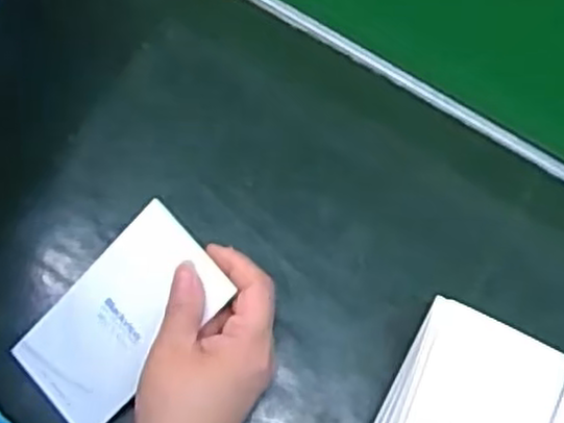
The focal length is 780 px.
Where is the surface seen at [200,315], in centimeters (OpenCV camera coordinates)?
(-4.1, 5.3, 39.6)

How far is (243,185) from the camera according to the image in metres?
0.479

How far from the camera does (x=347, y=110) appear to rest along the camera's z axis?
0.498 meters

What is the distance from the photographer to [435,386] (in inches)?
14.82

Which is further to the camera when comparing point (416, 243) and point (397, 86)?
point (397, 86)

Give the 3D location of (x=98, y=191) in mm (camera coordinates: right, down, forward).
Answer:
(-111, -12, 475)

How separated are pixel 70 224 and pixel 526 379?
0.270 metres

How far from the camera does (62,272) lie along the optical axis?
1.488 ft

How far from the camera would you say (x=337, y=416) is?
0.424 meters

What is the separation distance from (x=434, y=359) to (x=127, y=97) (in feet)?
0.837

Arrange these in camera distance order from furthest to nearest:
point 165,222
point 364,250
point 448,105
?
point 448,105
point 364,250
point 165,222

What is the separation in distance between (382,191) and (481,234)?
64 millimetres

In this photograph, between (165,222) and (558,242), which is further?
(558,242)

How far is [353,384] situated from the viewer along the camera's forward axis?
1.415 ft

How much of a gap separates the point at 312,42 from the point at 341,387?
0.739 feet

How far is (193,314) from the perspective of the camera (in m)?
0.394

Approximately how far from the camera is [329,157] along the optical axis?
486 mm

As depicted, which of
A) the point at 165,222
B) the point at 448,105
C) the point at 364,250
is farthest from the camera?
the point at 448,105

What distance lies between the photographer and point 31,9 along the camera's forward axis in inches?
20.53

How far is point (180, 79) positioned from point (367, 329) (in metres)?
0.199

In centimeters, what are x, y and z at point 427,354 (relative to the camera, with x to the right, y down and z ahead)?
(7.2, 7.0, 38.3)

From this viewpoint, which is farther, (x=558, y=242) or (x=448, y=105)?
(x=448, y=105)
